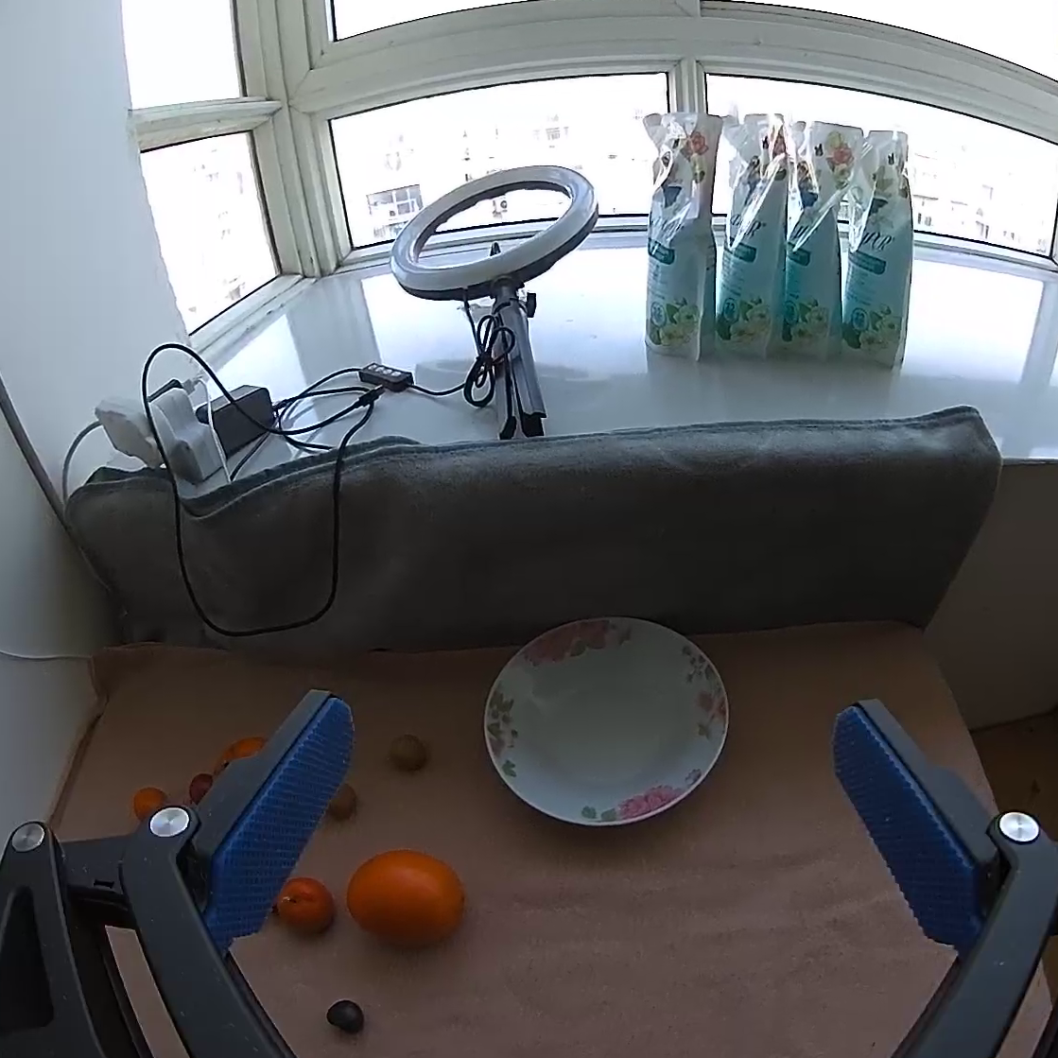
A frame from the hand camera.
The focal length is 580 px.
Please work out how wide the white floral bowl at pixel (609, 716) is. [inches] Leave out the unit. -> 7.0
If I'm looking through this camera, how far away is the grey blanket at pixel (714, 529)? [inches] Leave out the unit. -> 15.5
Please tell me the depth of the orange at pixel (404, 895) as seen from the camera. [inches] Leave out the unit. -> 11.3
